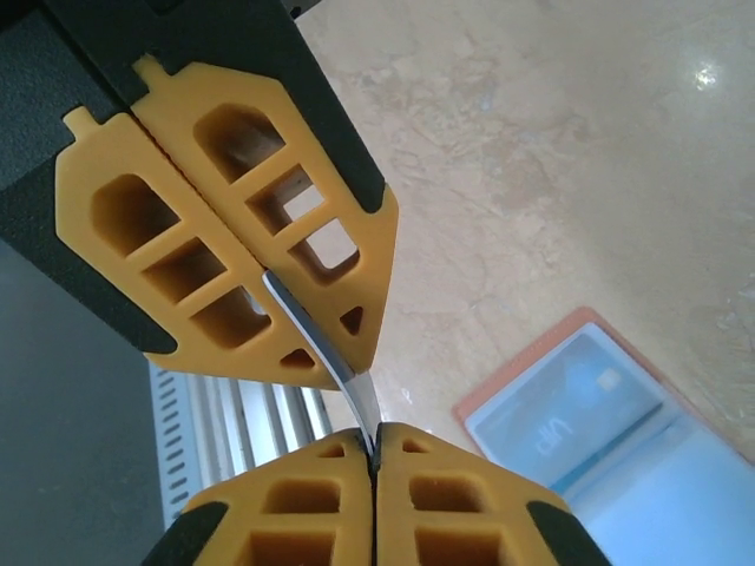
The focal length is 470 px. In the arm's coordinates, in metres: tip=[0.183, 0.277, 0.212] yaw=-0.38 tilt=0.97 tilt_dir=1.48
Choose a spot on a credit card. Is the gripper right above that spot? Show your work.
Credit card: at (304, 321)
Where the gripper would land: (517, 480)
Error right in the image ≈ -0.002 m
Error up in the image ≈ 0.019 m
Image right, in the arm's axes = (cos(yaw), sin(yaw)) = (cos(-0.38), sin(-0.38)) = (0.929, -0.371)
Image up, in the arm's axes = (-sin(yaw), cos(yaw)) = (0.371, 0.929)
Move = error right × image right + error up × image up = -0.002 × (0.929, -0.371) + 0.019 × (0.371, 0.929) = (0.005, 0.018) m
Target = tip + move = (0.183, 0.277) + (0.005, 0.018) = (0.188, 0.295) m
Distance to move = √(0.005² + 0.018²) = 0.019 m
Lined up (within 0.02 m)? 0.019 < 0.02, so yes
